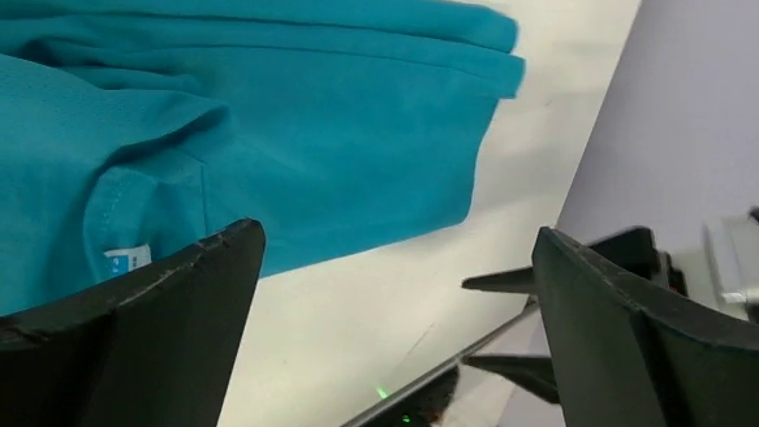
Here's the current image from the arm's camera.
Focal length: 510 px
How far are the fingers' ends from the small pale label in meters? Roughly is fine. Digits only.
0.15
